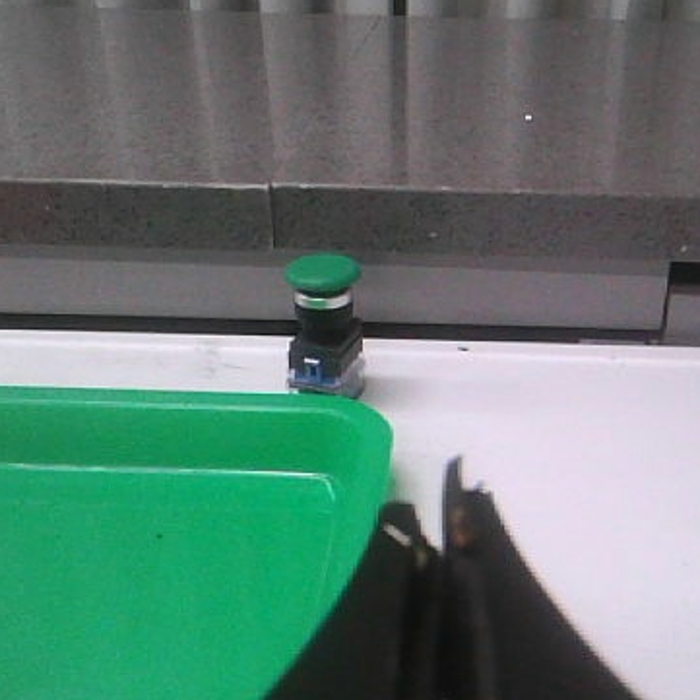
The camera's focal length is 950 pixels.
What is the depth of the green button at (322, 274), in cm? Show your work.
Actual size ≈ 3.5 cm
Endpoints: (286, 274), (359, 274)
Apparent size = 359 - 286 = 73 px
Distance from the camera = focal length * actual size / apparent size = 950 * 3.5 / 73 = 45.5 cm
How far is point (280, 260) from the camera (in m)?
0.55
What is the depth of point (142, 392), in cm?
44.4
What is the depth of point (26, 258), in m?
0.56
